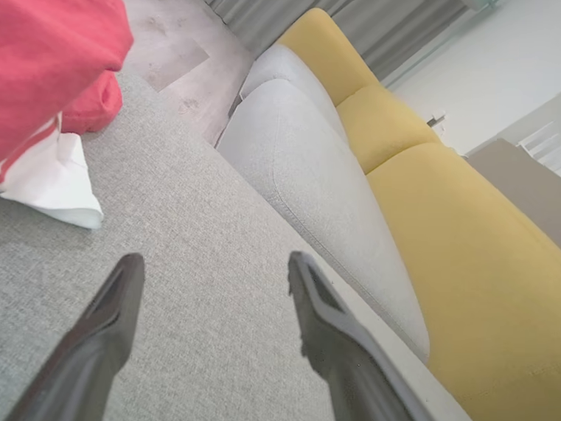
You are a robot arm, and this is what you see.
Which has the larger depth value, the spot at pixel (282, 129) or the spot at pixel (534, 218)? The spot at pixel (534, 218)
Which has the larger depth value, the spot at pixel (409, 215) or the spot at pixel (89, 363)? The spot at pixel (409, 215)
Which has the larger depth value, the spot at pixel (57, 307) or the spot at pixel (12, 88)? The spot at pixel (57, 307)
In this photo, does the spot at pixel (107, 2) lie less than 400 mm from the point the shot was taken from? Yep
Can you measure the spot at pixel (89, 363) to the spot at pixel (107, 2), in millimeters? 157 mm
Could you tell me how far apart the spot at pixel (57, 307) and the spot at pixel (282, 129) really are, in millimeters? 816 mm
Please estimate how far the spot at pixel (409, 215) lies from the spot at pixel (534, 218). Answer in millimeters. 463 mm
